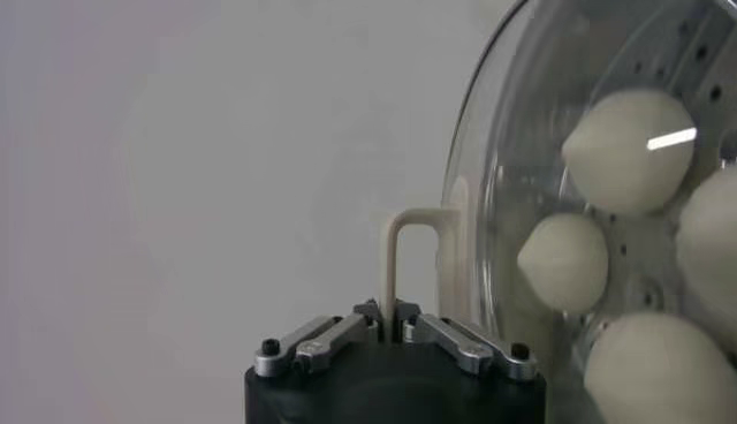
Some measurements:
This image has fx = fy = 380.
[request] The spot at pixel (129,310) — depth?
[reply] Roughly 50.4 centimetres.
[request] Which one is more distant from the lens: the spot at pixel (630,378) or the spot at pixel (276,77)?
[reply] The spot at pixel (276,77).
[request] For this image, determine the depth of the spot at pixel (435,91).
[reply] Roughly 56.3 centimetres.
